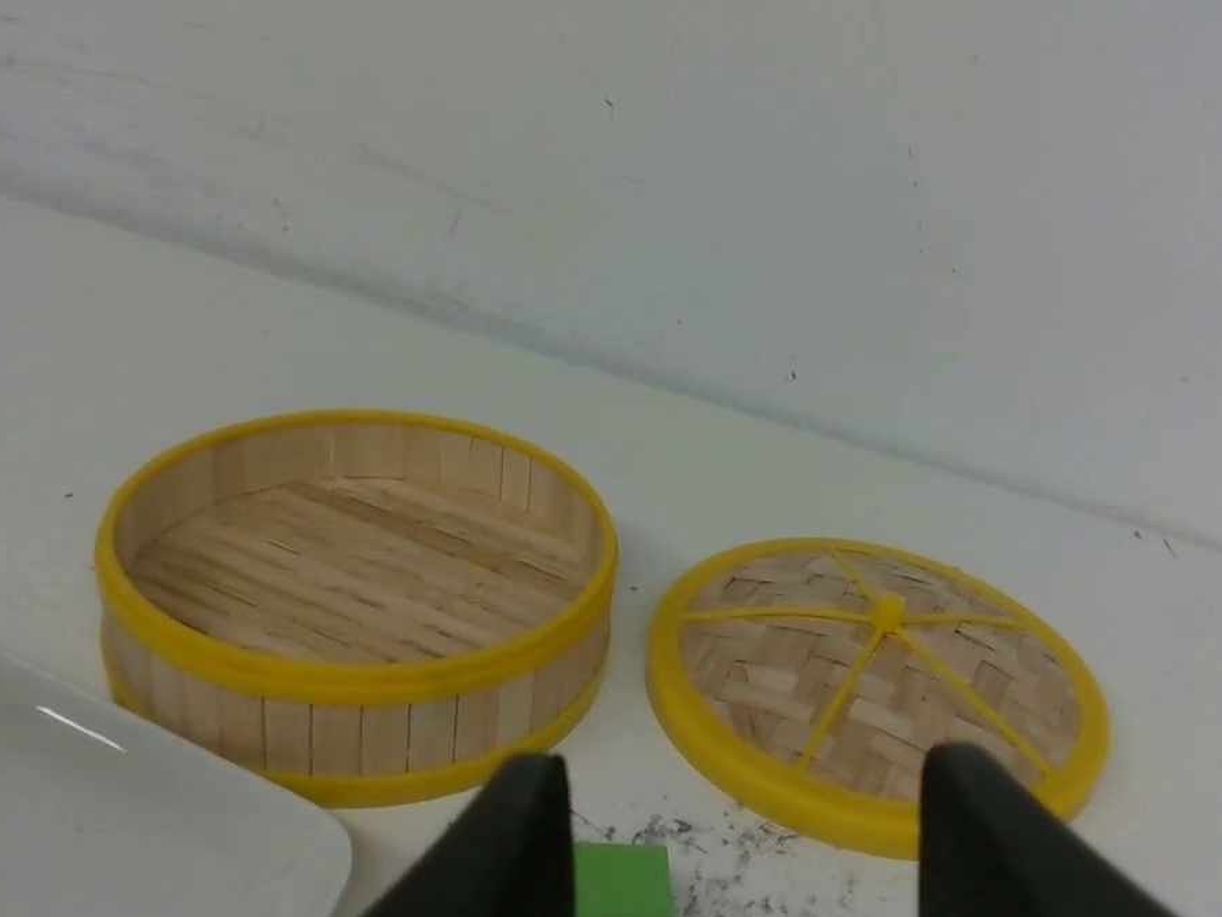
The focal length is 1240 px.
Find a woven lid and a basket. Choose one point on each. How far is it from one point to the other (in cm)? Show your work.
Woven lid: pixel (840, 655), depth ~ 57.5 cm
Basket: pixel (358, 561), depth ~ 59.9 cm
Gap in the image plane ~ 23.3 cm
Depth gap = 59.9 - 57.5 = 2.4 cm
Distance = sqrt(gap in the image plane**2 + depth gap**2) = sqrt(23.3**2 + 2.4**2) = 23.4 cm
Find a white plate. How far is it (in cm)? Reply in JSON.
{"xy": [15, 826], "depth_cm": 46.1}
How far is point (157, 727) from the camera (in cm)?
48.9
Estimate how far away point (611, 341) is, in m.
0.877
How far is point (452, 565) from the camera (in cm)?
60.6
